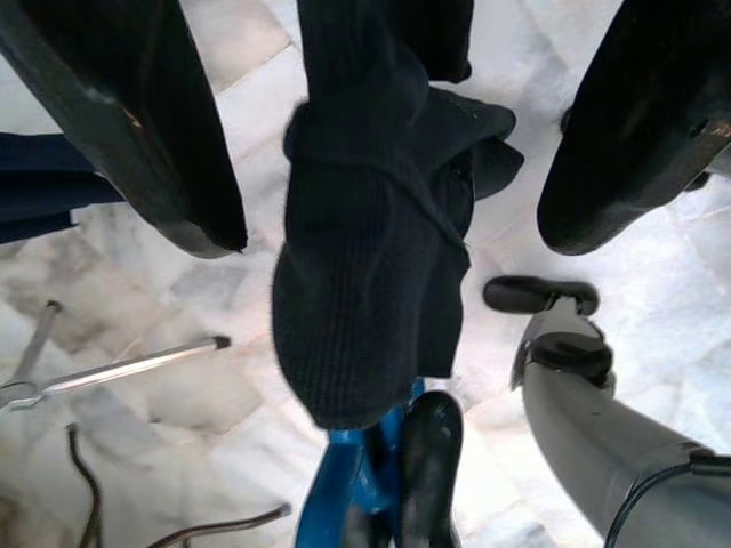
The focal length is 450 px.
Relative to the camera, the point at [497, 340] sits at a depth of 81.7 centimeters.
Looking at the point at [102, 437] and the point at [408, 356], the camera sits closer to the point at [408, 356].
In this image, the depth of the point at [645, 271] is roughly 71.7 centimeters.
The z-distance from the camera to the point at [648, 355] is 75.8 centimeters.
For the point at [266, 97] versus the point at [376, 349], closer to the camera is the point at [376, 349].
